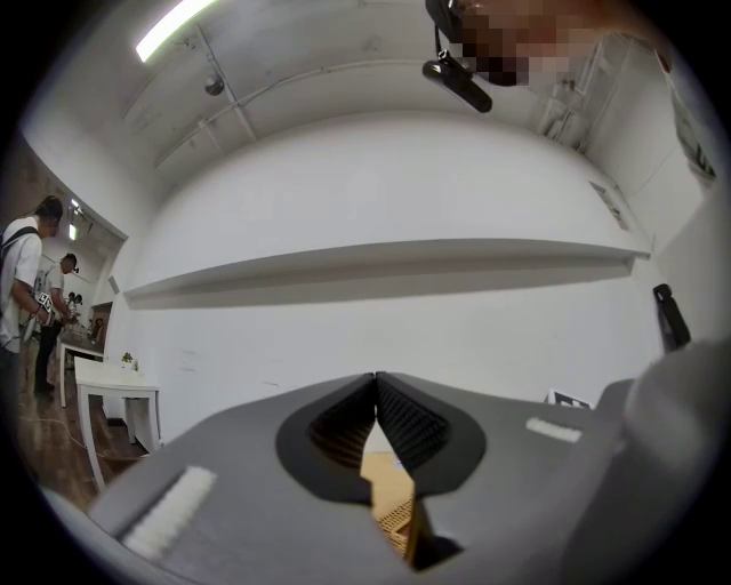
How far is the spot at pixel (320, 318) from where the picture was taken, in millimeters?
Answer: 681
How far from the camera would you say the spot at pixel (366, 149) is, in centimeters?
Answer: 84.8
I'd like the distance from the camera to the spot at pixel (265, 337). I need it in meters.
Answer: 0.673
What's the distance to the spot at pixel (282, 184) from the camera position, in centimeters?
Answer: 80.4
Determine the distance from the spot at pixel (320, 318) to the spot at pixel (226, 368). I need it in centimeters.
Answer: 53.8
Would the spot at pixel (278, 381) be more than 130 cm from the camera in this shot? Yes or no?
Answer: no
